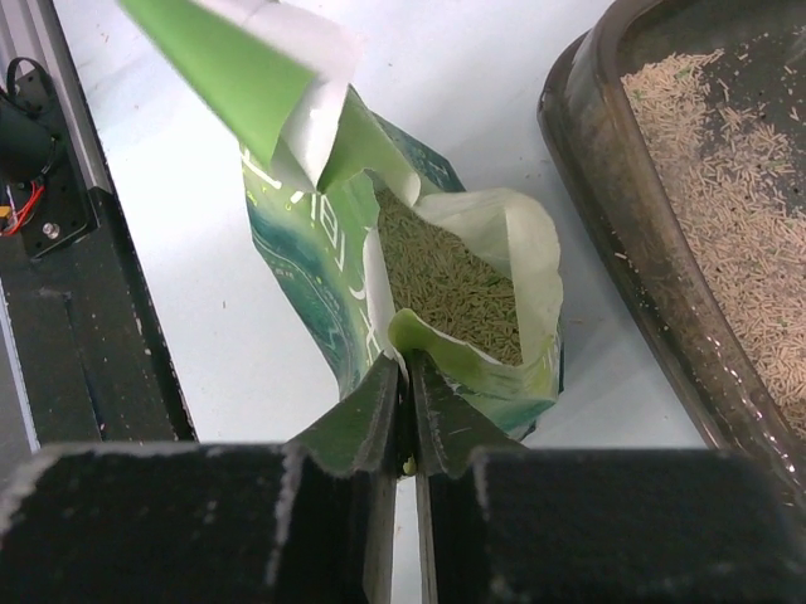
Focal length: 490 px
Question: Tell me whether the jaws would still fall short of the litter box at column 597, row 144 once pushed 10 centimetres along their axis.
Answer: yep

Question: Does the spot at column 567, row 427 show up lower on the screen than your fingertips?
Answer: yep

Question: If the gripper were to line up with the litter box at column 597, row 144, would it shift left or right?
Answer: right

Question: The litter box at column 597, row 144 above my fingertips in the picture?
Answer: yep

